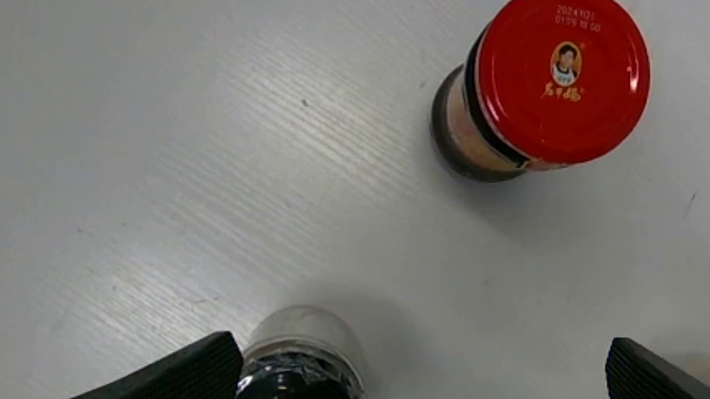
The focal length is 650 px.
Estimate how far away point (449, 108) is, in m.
0.312
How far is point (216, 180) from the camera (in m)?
0.343
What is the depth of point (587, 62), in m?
0.236
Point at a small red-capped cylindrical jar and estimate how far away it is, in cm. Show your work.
Position in the image: (549, 90)
Opposite edges: (477, 41), (614, 147)
Apparent size = √((614 − 477)² + (147 − 41)²) = 173 px
Actual size ≈ 6.3 cm
Depth = focal length × actual size ÷ apparent size = 650 × 6.3 ÷ 173 = 23.7 cm
